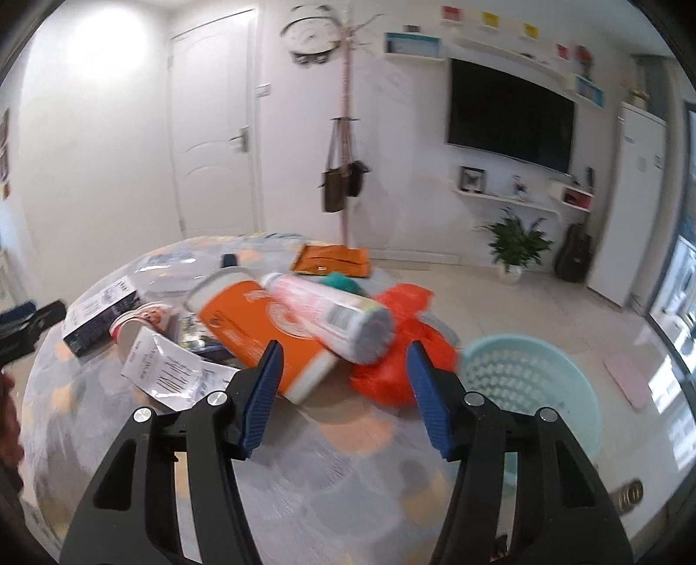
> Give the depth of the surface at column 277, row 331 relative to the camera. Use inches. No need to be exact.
Depth: 7 in.
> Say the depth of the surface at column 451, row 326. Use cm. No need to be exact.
136 cm from the camera.
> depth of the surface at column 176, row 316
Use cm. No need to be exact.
Roughly 28 cm.
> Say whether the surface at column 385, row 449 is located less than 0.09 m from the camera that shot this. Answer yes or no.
No.
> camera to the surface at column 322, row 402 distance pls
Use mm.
It's 205 mm away.
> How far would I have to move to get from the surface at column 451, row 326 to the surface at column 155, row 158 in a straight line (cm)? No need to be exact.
It's about 245 cm.
